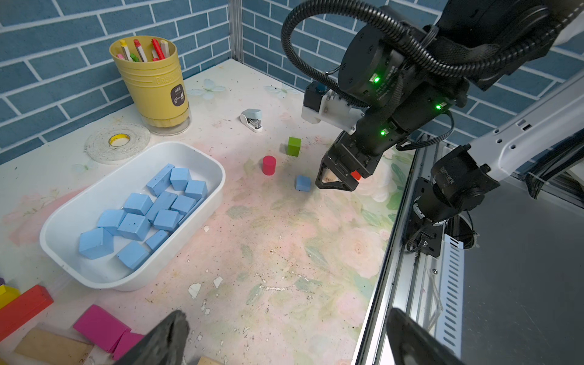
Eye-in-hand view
Operator: What's farther from the viewpoint: the spot at (279, 61) or the spot at (508, 229)?
Robot: spot at (279, 61)
Operator: What distance separates the spot at (276, 254) from the camera, in cm?
Robot: 36
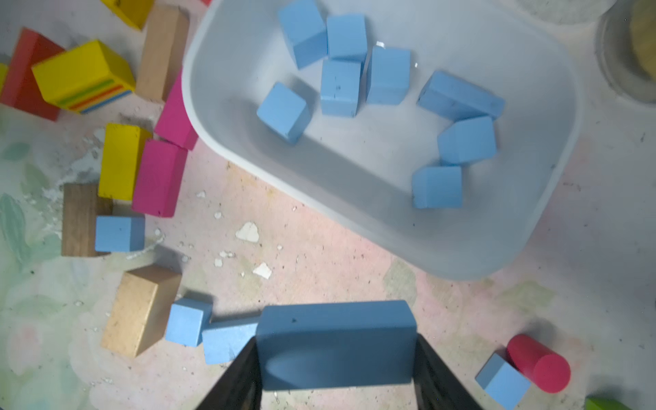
Operator: What's farther from the viewpoint: the spot at (436, 79) or the spot at (308, 381)?
Robot: spot at (436, 79)
Operator: What distance separates the spot at (97, 343) from the camera, in cm?
Robot: 22
